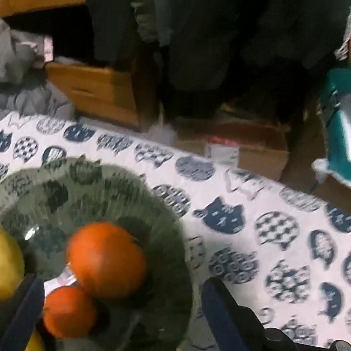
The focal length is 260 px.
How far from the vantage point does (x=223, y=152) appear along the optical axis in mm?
587

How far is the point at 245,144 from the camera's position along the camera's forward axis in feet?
2.08

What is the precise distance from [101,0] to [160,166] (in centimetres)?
37.3

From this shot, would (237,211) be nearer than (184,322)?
No

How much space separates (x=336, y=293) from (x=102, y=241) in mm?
213

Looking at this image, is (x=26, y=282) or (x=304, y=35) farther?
(x=304, y=35)

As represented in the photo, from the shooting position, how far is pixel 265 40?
423 mm

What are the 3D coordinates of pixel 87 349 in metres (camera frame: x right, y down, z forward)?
(-0.070, 0.147, 0.179)

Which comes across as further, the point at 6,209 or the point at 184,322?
the point at 6,209

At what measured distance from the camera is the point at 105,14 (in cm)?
43.1

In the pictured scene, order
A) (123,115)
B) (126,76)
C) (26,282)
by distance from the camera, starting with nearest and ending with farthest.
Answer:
(26,282), (126,76), (123,115)

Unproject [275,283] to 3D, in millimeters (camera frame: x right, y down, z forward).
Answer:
(86, 83, 193)

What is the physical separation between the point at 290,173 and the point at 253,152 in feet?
0.32

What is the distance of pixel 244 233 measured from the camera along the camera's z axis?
229 mm

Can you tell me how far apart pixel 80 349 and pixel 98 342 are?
0.059ft

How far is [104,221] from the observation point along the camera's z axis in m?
0.25

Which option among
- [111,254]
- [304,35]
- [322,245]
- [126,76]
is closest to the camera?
[111,254]

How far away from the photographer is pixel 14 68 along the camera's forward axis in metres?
0.57

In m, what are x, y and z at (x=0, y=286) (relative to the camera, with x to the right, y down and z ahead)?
(-0.145, 0.091, 0.172)

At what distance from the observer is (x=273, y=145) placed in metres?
0.60

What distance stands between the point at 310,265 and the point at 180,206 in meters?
0.13

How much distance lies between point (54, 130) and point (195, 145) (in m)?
0.36

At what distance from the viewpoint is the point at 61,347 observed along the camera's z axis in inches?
7.04
